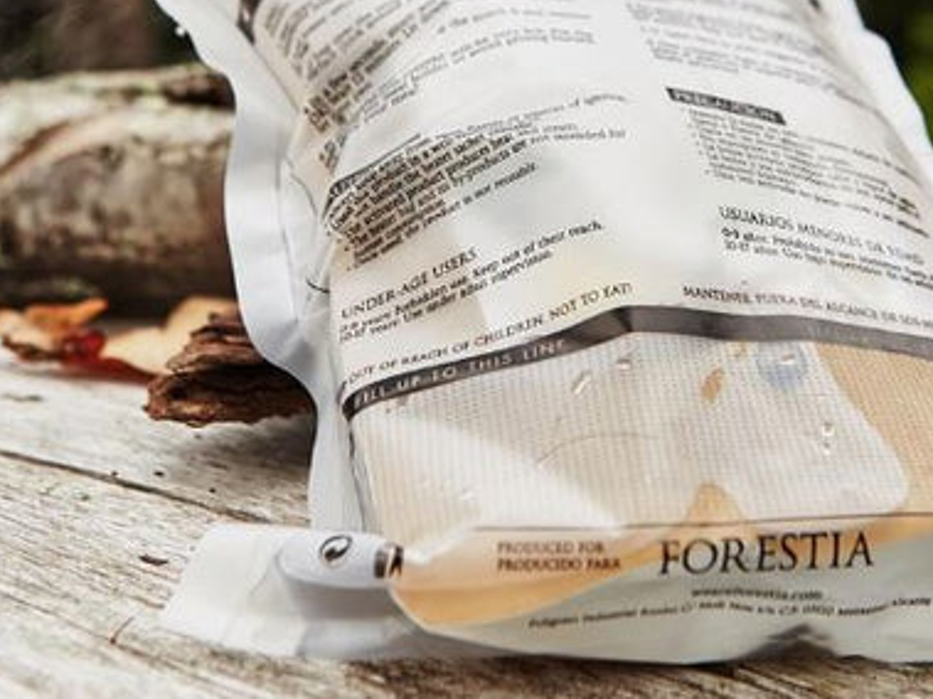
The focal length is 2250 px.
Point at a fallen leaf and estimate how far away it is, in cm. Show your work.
Location: (163, 335)
Edge pixels: (114, 360), (232, 301)
Apparent span = √((232 − 114)² + (360 − 301)²) = 132 px
True span ≈ 4.2 cm
Distance from the camera = focal length × true span ÷ apparent span = 2250 × 4.2 ÷ 132 = 71.6 cm
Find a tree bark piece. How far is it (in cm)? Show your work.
Location: (222, 380)
Edge pixels: (156, 377), (304, 390)
Apparent span = √((304 − 156)² + (390 − 377)²) = 149 px
True span ≈ 3.9 cm
Distance from the camera = focal length × true span ÷ apparent span = 2250 × 3.9 ÷ 149 = 58.9 cm
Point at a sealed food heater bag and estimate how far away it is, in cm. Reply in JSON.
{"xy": [606, 264], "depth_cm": 51.5}
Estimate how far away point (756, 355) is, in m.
0.507
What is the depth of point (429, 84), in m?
0.561
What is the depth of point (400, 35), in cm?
57.9
